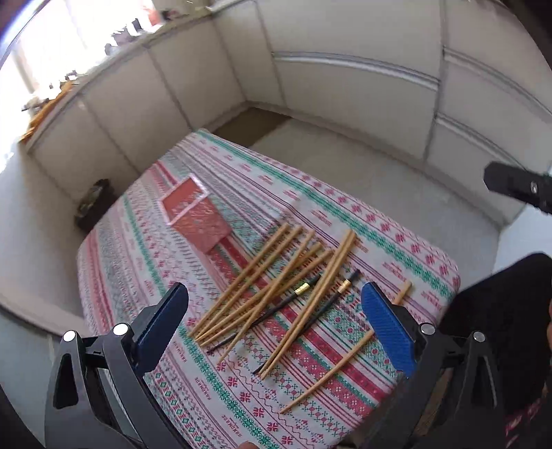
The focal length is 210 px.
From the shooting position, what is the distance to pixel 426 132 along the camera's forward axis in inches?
20.54

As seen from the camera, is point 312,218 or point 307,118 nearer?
point 312,218

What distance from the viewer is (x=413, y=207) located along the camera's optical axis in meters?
0.641

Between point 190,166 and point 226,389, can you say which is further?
point 190,166

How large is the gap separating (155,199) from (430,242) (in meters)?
0.827

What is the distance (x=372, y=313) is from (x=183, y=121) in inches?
49.62

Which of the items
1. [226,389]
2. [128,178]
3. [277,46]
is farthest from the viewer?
[128,178]

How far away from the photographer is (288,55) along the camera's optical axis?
0.691m

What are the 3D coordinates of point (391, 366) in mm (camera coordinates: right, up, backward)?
(147, -179, -196)

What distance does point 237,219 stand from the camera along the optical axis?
0.389m

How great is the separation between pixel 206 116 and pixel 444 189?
1276mm

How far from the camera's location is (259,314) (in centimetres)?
28.4

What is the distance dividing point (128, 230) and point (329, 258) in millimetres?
481

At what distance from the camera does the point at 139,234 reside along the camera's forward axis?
43.6 centimetres

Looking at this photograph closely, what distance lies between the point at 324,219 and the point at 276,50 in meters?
0.842

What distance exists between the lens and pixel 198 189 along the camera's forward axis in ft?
1.097

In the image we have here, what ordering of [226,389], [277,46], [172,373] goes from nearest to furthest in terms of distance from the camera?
[226,389] < [172,373] < [277,46]

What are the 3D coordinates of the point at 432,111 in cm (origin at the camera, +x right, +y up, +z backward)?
(47.4, 34.5, -44.9)

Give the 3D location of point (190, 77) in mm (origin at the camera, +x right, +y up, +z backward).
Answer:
(-463, 797, -885)

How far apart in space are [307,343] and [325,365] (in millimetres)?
39

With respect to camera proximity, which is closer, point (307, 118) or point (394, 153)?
point (394, 153)

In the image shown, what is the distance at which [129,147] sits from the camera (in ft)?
2.890

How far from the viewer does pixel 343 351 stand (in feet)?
0.747
